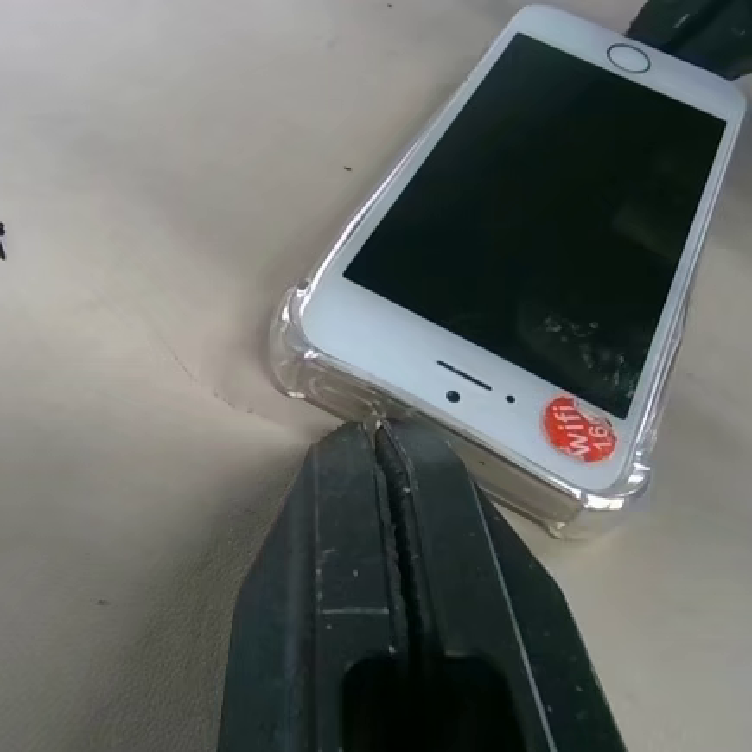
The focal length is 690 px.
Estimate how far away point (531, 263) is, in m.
0.117
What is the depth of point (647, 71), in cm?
14.8
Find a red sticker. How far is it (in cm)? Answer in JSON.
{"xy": [578, 427], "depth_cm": 10.3}
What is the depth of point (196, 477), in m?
0.099
